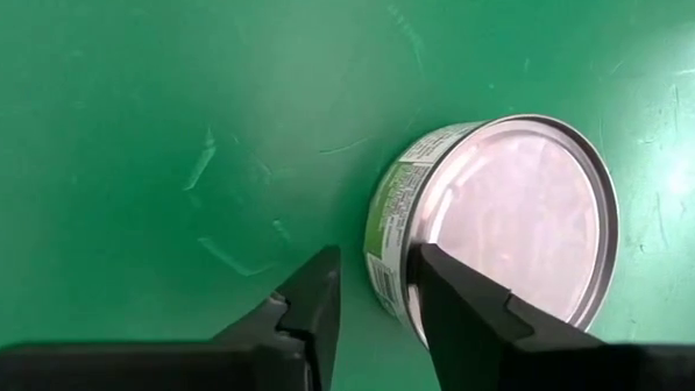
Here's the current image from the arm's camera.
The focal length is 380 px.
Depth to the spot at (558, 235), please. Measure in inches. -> 4.5in.
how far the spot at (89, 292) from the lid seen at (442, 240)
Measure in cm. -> 9.9cm.
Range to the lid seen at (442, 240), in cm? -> 10.2cm.
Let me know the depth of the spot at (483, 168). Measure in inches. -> 4.1in.
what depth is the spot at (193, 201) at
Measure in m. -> 0.110m.
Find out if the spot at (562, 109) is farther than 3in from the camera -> Yes.
